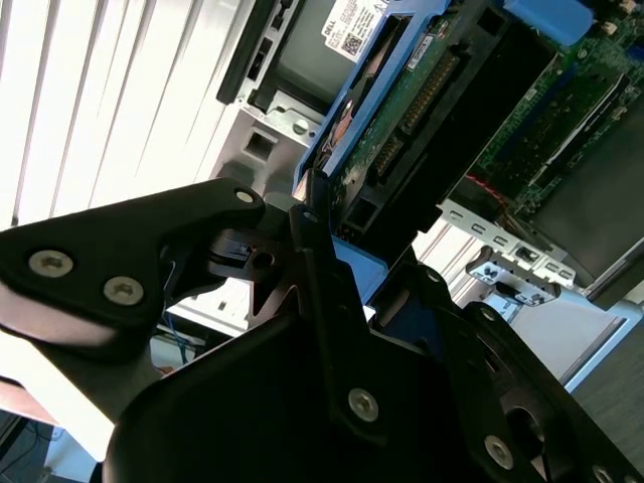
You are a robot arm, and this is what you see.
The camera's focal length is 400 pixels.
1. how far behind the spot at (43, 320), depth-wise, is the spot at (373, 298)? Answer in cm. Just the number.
7.7
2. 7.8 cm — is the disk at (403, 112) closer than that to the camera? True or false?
False
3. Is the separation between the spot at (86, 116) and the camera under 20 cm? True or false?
False
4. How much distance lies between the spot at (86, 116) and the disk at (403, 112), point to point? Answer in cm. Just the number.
42.9
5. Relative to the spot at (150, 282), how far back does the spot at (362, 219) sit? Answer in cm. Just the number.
5.9
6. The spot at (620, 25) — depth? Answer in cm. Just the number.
36.4
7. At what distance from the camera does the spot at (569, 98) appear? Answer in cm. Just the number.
36.7
